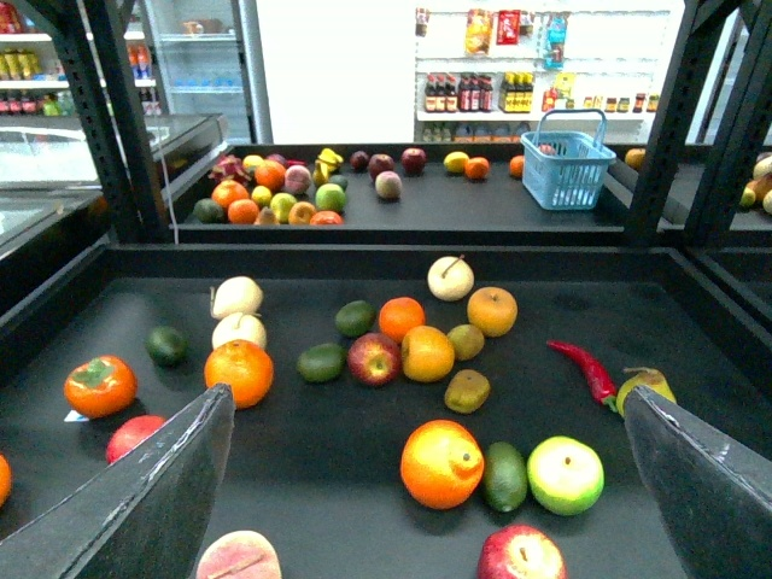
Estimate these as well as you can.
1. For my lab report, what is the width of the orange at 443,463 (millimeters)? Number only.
91
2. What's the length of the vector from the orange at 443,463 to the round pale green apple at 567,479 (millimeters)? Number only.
136
